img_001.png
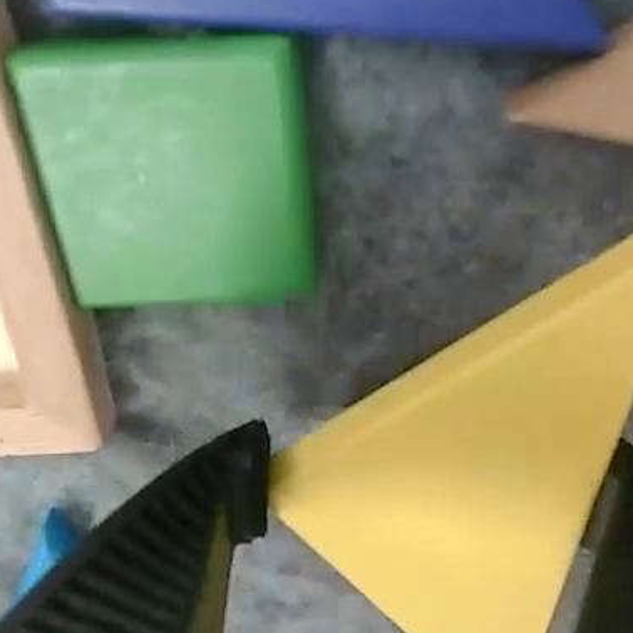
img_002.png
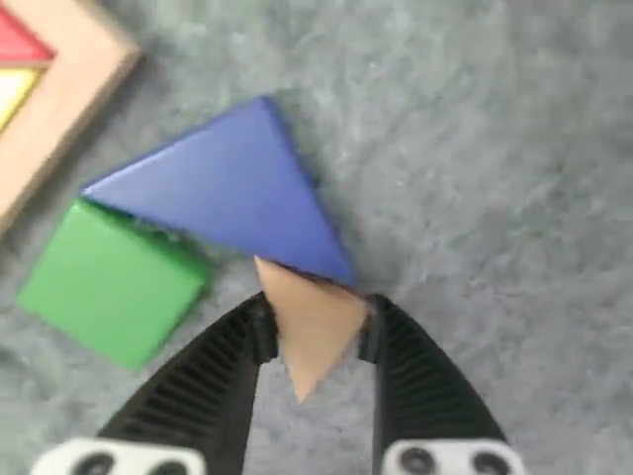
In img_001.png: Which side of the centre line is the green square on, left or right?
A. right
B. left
B
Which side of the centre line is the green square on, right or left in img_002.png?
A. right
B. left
B
